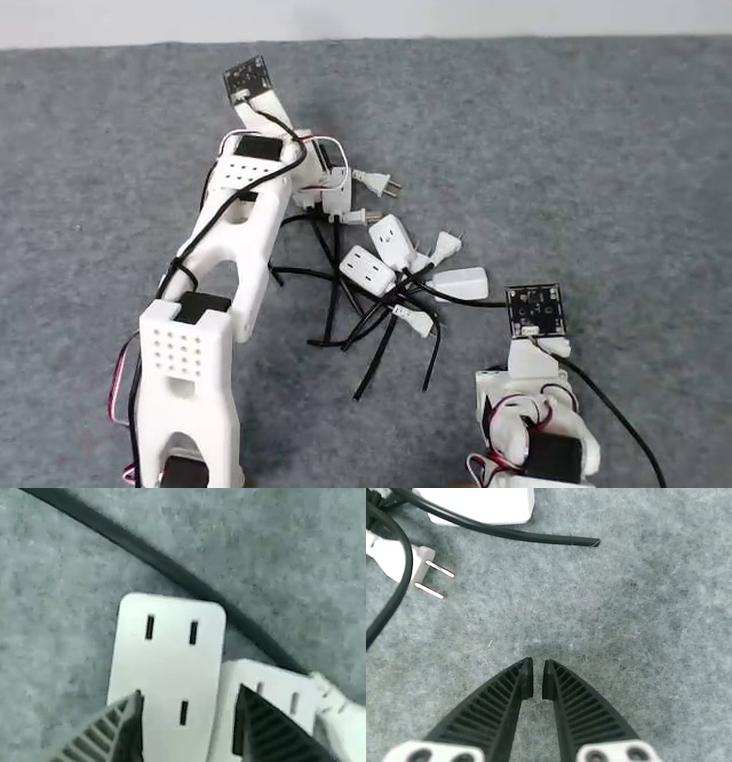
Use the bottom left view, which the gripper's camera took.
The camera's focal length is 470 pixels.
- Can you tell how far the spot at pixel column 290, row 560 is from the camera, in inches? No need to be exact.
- 7 inches
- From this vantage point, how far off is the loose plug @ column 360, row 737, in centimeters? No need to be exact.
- 16 centimeters
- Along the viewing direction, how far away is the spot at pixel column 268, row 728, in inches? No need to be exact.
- 4 inches
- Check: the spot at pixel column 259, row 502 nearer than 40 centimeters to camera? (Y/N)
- Y
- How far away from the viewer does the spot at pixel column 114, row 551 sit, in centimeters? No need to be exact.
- 15 centimeters
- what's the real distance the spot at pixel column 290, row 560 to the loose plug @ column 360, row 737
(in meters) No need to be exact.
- 0.07 meters
